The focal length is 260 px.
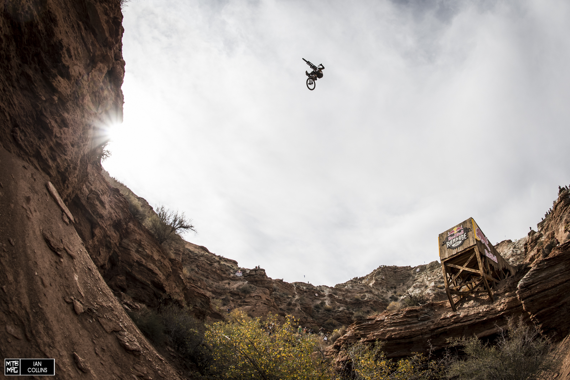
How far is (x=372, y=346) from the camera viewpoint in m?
16.3

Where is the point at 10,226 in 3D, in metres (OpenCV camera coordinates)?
(-7.50, 0.98, 7.23)

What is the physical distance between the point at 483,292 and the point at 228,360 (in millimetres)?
14215

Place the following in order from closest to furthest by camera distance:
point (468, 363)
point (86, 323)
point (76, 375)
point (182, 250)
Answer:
point (76, 375), point (86, 323), point (468, 363), point (182, 250)

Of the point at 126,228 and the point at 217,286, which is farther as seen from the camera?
the point at 217,286

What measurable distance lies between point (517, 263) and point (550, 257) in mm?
12060

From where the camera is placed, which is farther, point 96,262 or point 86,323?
point 96,262

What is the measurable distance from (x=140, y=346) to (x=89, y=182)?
30.7 feet

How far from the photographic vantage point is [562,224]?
14.3 meters

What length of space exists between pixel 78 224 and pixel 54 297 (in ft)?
21.6

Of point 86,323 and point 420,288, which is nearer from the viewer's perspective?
point 86,323

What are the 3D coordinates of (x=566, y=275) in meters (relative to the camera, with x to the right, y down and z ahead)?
(12.28, 3.73, 11.55)

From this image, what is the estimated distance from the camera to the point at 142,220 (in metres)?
19.9

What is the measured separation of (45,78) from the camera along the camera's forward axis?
372 inches

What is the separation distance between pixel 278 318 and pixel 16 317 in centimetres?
2586

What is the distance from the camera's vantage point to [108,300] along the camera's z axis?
30.4 feet

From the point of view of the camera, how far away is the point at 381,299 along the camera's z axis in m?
39.3

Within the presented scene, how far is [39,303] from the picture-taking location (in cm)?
672

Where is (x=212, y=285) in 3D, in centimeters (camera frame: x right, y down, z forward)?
(-829, 1082, 3011)

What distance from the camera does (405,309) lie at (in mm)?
17109

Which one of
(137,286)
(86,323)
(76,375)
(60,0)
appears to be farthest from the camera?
(137,286)

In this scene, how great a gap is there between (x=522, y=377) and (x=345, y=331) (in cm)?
1076

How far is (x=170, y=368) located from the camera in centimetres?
1016
